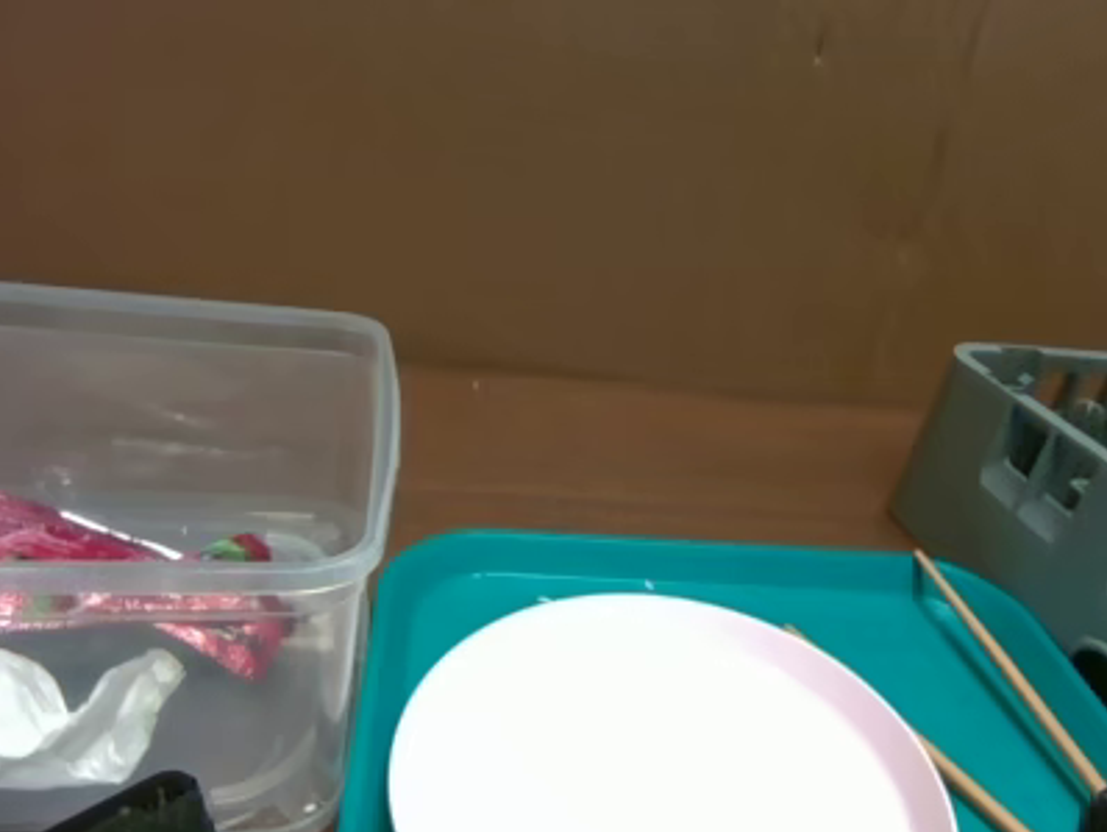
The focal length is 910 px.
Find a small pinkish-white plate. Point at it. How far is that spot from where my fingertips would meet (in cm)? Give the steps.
Where the fingertips would meet: pixel (640, 823), depth: about 9.5 cm
Small pinkish-white plate: pixel (674, 816), depth: about 30.2 cm
Forward = object depth - fingertip depth = 30.2 - 9.5 = 20.7 cm
Right of the fingertips: about 0.9 cm
Down from the fingertips: about 7.1 cm
Straight-line distance = sqrt(forward^2 + right^2 + down^2) = sqrt(20.7^2 + 0.9^2 + 7.1^2) = 21.9 cm
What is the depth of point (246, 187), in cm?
52.7
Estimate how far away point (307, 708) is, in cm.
25.8
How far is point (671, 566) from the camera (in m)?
0.424
